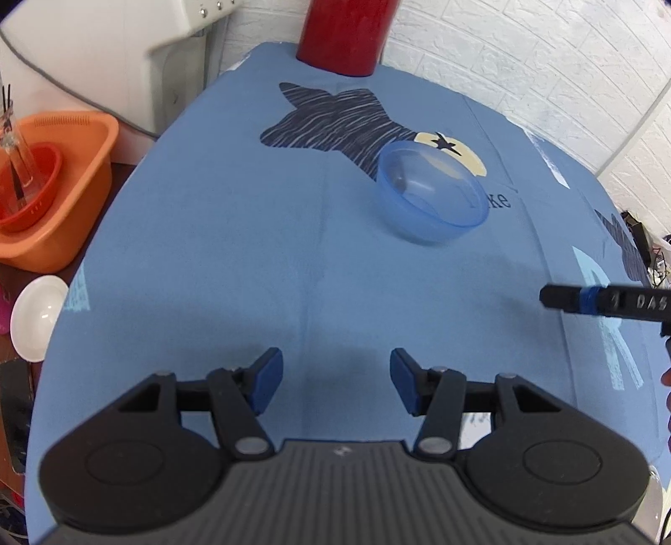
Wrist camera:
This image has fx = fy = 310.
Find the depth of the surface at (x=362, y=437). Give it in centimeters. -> 16.8 centimeters.
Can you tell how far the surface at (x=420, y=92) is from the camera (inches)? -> 18.4 inches.
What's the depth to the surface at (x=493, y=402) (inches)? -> 3.3 inches.
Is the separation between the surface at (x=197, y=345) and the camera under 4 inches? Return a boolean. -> False
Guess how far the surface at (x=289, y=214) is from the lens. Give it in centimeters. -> 23.8 centimeters.
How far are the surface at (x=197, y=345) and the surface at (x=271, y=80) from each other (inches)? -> 14.3 inches.
